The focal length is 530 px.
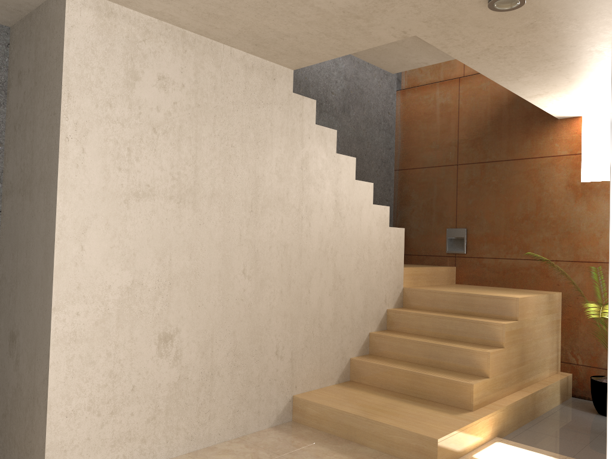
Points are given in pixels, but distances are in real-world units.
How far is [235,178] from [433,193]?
9.90 feet

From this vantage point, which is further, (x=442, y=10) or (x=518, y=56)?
(x=518, y=56)

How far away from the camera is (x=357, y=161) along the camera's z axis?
18.5ft

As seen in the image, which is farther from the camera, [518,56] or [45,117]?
[518,56]

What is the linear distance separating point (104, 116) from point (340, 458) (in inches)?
92.1

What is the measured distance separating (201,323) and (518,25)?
2.49 m

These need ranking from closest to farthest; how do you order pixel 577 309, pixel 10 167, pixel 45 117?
pixel 45 117, pixel 10 167, pixel 577 309

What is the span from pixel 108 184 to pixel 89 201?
0.14 m

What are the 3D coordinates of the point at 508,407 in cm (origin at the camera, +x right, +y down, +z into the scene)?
(142, 125, 372)

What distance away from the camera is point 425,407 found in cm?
360

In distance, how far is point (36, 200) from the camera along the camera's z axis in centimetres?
276

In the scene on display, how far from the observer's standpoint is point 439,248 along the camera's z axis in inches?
224

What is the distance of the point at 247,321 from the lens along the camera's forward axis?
3.47m

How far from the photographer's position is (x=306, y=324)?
388cm

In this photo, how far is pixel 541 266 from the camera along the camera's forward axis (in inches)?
196

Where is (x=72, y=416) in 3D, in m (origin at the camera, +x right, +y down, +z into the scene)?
(-1.17, 0.93, 2.64)

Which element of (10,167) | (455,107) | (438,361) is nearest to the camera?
(10,167)

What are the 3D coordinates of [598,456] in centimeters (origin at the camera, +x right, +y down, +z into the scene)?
(186, 144, 337)

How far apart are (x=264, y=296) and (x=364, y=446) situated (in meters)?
1.15

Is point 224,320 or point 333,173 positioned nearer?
point 224,320

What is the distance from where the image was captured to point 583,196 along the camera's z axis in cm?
475

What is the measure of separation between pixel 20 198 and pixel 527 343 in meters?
3.76

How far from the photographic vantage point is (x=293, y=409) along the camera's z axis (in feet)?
12.4
